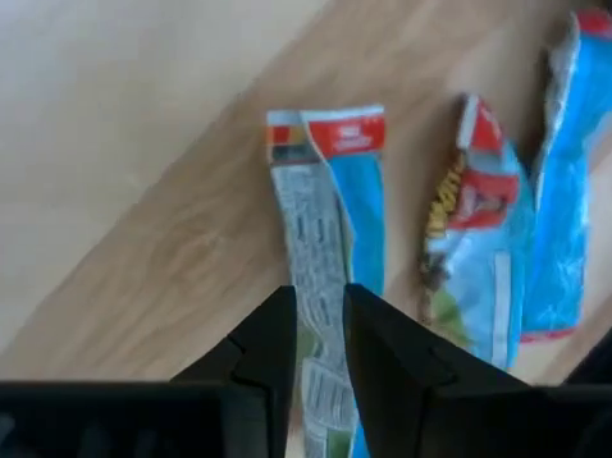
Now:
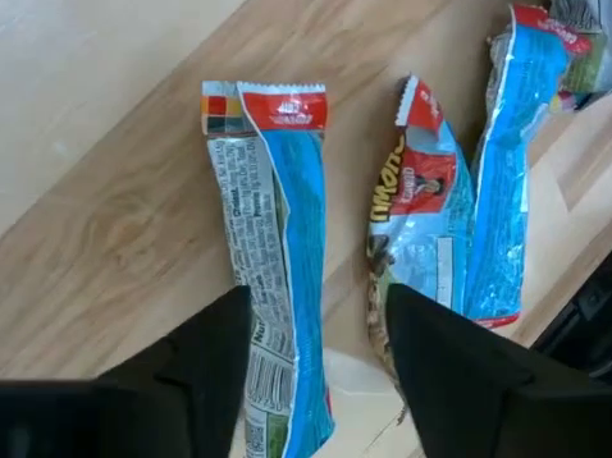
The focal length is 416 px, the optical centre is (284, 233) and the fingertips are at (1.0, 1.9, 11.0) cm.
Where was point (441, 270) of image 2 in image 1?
[498, 285]
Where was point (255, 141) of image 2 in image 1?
[318, 167]
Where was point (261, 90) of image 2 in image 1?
[324, 117]
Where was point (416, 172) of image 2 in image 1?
[477, 191]
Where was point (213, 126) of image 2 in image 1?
[277, 154]
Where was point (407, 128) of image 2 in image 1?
[470, 150]
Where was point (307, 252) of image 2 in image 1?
[369, 274]
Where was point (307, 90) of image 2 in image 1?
[367, 112]
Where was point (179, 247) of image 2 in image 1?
[241, 268]
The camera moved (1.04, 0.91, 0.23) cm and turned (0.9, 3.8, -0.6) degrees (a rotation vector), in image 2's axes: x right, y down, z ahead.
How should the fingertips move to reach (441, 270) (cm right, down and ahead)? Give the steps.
Same point in image 1: (498, 285)
Lens distortion: small
Without the rotation = (498, 285) rotated by (-0.9, -3.8, 0.6) degrees = (464, 292)
Shift in x = 464 - 441 = 23 px
Pixels from centre = 464 - 284 = 180 px
Depth = (focal length * move right - pixels from centre * move ahead) / shift = (416 * 1.04 - 180 * 0.23) / 23 = (432.64 - 41.4) / 23 = 391.24 / 23 = 17.0 cm
Right of the camera = (x - centre x) * depth / focal length = (441 - 284) * 17.0 / 416 = 6.4 cm
Down from the camera = (y - centre y) * depth / focal length = (270 - 233) * 17.0 / 416 = 1.5 cm
From the fingertips = (right, down, depth) - fingertips = (6.4, 1.5, 17.0) - (1.0, 1.9, 11.0) = (5.4, -0.4, 6.0) cm
Between the fingers? no
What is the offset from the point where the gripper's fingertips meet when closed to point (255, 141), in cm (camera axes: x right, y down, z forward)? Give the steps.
Same point in image 1: (318, 167)
Lens distortion: small
Without the rotation = (318, 167) rotated by (-0.9, -3.8, 0.6) degrees = (291, 174)
Shift in x = 291 - 255 = 36 px
Pixels from centre = 291 - 284 = 7 px
Depth = (focal length * move right - pixels from centre * move ahead) / shift = (416 * 1.04 - 7 * 0.23) / 36 = (432.64 - 1.61) / 36 = 431.03 / 36 = 12.0 cm
Right of the camera = (x - centre x) * depth / focal length = (255 - 284) * 12.0 / 416 = -0.8 cm
Down from the camera = (y - centre y) * depth / focal length = (141 - 233) * 12.0 / 416 = -2.7 cm
From the fingertips = (right, down, depth) - fingertips = (-0.8, -2.7, 12.0) - (1.0, 1.9, 11.0) = (-1.8, -4.6, 1.0) cm
Between the fingers? no
